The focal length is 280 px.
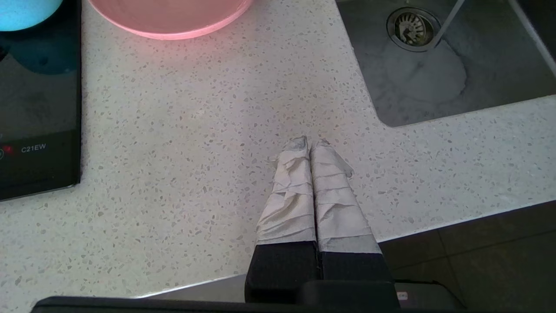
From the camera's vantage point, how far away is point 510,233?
0.923 metres

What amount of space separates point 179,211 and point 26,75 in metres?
0.230

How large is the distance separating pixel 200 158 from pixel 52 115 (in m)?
0.161

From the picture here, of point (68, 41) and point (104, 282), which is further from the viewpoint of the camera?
point (68, 41)

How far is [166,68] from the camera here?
305 mm

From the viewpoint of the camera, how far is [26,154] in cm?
26.7

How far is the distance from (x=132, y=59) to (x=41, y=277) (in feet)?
0.747

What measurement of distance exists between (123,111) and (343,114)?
0.228 m

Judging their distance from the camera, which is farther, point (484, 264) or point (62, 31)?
point (484, 264)

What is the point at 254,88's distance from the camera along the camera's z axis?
11.68 inches

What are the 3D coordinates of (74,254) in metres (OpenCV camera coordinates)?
(-0.177, 0.084, 0.241)

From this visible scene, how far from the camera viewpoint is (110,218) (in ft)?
0.825

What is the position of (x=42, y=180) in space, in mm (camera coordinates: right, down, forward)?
(-221, 21, 259)

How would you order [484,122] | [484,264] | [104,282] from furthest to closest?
[484,264], [484,122], [104,282]

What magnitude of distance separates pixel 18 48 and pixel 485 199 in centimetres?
51.3

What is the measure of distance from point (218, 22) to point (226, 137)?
0.121 meters

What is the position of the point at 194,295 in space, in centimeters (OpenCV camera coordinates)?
(-7.1, 11.6, 23.5)

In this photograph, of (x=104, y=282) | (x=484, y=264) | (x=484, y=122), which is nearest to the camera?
(x=104, y=282)

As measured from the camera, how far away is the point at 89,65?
12.03 inches

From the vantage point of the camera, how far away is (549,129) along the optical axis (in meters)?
0.287

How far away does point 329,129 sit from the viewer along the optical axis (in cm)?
28.2

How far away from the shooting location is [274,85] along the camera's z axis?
29.8 cm
